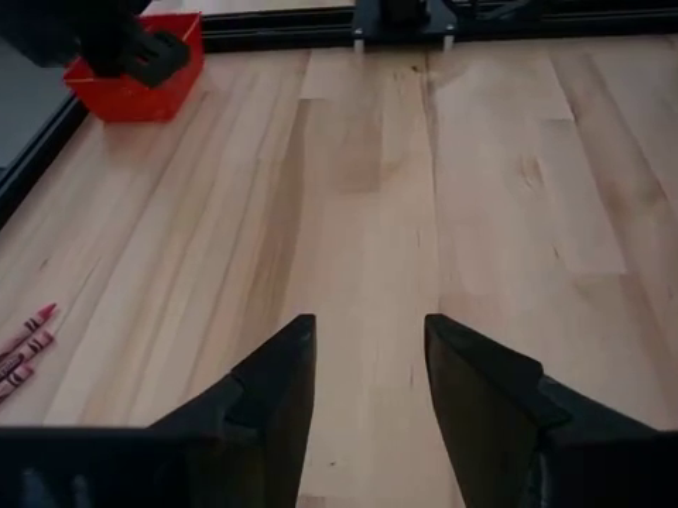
[request] Would the pale crayon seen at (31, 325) get closer to the centre if the camera's view shifted right?
[reply] no
[request] Which way should the pale crayon slide to reach the nearer side edge of the photo, right or left?
[reply] left
